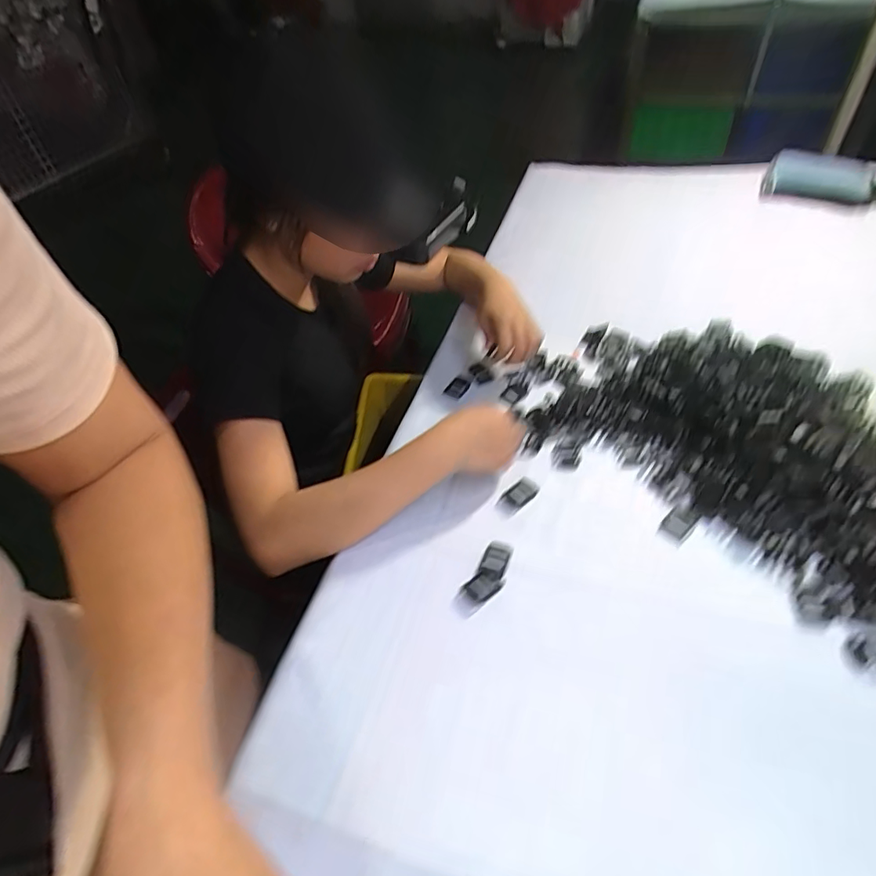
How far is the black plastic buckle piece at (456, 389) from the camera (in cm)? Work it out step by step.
Endpoints: (464, 377), (449, 397)
True span ≈ 3.3 cm
Span in pixels = √((464 - 449)² + (397 - 377)²) = 25 px
Focal length ≈ 530 px
Distance from the camera = focal length · true span / span in pixels = 530 · 3.3 / 25 = 70.0 cm
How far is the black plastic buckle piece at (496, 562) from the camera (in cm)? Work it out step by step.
Endpoints: (502, 543), (490, 574)
True span ≈ 3.3 cm
Span in pixels = √((502 - 490)² + (574 - 543)²) = 33 px
Distance from the camera = focal length · true span / span in pixels = 530 · 3.3 / 33 = 53.0 cm
